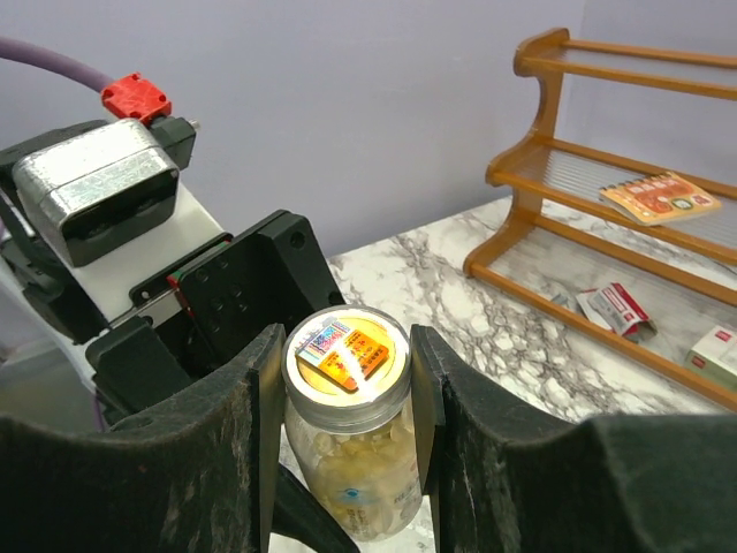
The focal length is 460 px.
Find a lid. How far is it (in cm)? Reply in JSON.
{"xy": [347, 356], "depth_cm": 13.5}
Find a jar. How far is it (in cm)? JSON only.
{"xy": [349, 425], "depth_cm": 12.8}
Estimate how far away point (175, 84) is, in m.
0.563
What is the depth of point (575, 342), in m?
0.570
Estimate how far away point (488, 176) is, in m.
0.599
